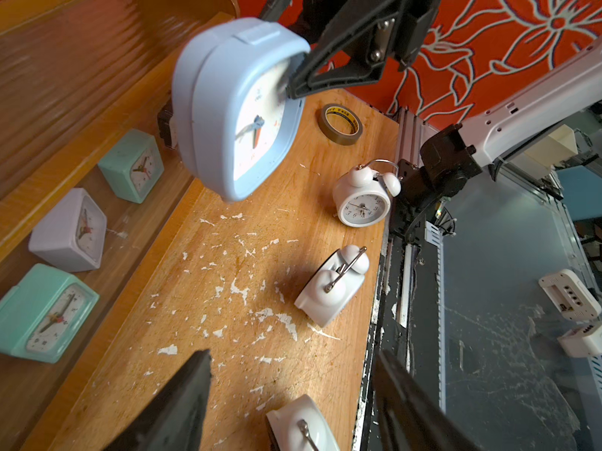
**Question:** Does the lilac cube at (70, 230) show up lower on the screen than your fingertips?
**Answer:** no

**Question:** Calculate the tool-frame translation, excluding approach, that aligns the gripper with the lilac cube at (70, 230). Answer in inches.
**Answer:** left: 7.5in / down: 0.8in

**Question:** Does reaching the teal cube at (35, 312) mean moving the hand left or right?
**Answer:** left

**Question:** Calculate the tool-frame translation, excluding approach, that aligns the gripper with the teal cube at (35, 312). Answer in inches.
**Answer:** left: 7.5in / down: 2.2in

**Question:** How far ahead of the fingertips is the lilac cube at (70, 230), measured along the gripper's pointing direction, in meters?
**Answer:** ~0.130m

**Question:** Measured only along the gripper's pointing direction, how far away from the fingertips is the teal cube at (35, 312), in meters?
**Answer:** ~0.077m

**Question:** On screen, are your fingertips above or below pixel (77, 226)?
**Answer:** below

